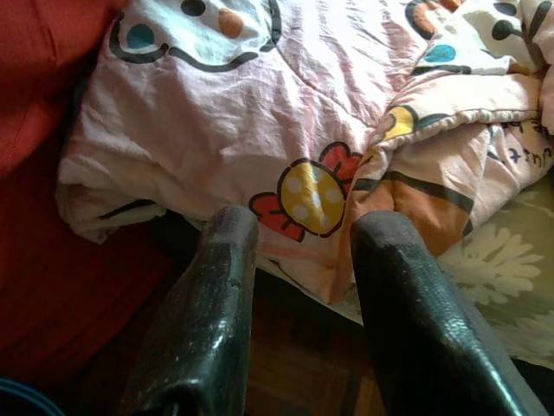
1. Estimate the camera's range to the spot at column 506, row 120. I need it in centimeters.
30.9 centimeters.
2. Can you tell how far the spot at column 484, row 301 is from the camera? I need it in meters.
0.340 meters.
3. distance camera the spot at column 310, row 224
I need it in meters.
0.320 meters.
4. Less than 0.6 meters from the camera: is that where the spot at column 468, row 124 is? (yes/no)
Yes.
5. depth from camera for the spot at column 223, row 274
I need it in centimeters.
6.6 centimeters.
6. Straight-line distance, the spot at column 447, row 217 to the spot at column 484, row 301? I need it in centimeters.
11.8 centimeters.
